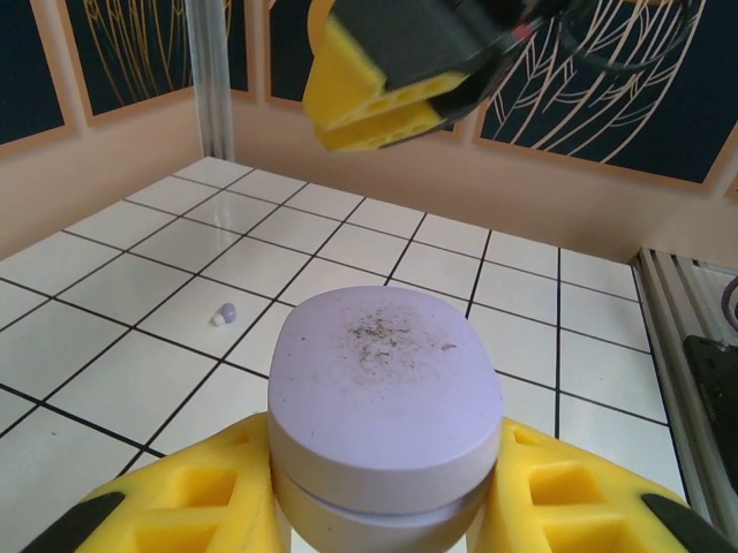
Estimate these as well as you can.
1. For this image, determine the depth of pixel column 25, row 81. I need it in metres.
0.490
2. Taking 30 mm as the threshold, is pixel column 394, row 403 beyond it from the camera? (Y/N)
Y
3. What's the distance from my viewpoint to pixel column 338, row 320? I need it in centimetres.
8.7
